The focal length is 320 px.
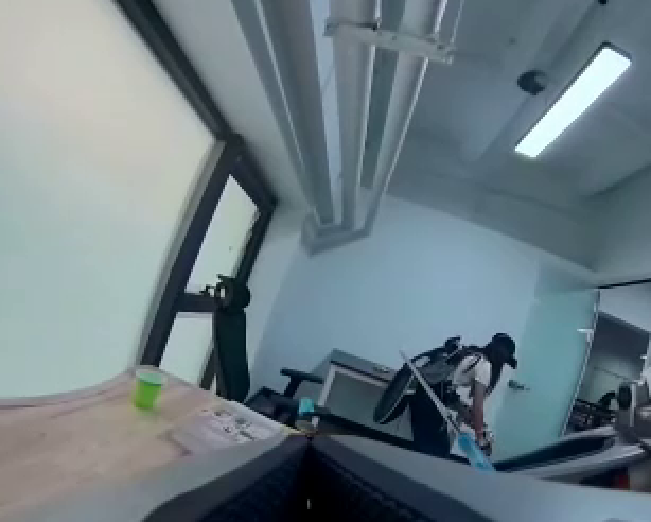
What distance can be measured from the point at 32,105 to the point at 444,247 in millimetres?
3484

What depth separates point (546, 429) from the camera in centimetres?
290.4

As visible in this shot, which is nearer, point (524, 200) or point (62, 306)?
point (62, 306)

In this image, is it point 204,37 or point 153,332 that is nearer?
point 204,37

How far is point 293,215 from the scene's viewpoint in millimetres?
2509

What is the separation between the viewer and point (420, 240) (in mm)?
3439

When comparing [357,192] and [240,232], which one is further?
[357,192]

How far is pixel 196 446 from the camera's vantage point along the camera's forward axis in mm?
553

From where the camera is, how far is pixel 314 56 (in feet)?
3.900

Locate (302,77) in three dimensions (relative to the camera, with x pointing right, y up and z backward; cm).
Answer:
(-9.5, 83.0, -134.6)

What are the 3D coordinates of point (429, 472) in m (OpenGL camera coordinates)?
(0.029, -0.057, -0.075)

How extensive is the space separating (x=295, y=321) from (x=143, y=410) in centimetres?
269.7

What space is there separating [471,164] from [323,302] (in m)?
2.381

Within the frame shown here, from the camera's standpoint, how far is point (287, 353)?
3237 mm

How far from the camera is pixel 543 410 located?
9.697 feet

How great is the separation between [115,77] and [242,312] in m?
1.241

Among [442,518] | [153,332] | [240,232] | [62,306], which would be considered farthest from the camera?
[240,232]

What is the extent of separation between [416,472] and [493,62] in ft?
10.137

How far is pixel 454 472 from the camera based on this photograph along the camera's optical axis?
73mm

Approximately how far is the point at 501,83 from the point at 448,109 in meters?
0.635

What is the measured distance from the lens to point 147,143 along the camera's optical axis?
3.541 feet

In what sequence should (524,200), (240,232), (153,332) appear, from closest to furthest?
1. (153,332)
2. (240,232)
3. (524,200)

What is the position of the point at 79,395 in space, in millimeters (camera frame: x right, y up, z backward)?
(-543, -294, -556)
